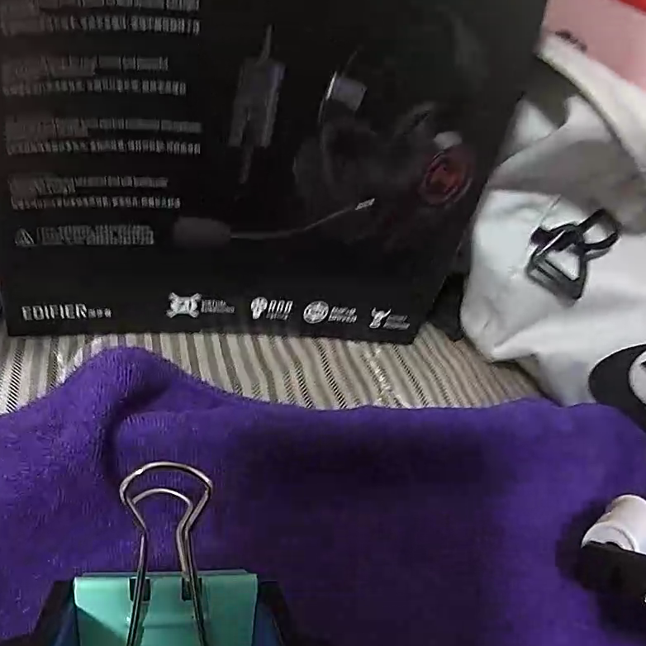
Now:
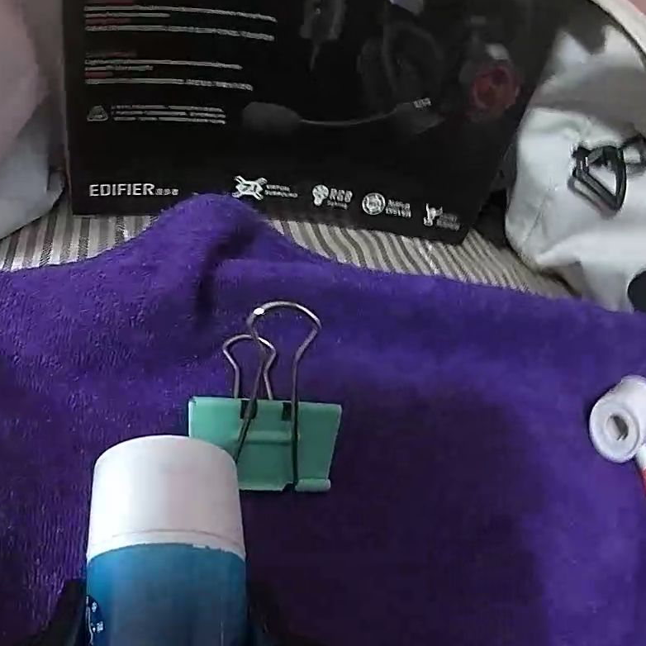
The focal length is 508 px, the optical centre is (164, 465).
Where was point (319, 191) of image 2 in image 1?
[257, 304]
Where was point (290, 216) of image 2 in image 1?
[229, 330]
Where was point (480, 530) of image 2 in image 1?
out of view
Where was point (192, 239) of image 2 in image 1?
[97, 396]
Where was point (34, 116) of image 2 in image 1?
out of view
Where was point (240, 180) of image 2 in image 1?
[175, 297]
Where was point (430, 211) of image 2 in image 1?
[377, 315]
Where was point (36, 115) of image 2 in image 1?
out of view
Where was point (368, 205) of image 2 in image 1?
[310, 314]
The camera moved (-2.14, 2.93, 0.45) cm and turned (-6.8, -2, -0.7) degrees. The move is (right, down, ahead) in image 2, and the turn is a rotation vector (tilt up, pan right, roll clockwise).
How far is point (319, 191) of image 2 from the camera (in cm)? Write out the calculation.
Same point in image 1: (257, 304)
Lens distortion: too large to triangulate
Depth by eye ≈ 20.3 cm
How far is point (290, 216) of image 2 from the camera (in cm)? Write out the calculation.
Same point in image 1: (229, 330)
Lens distortion: too large to triangulate
Depth by eye ≈ 21.7 cm
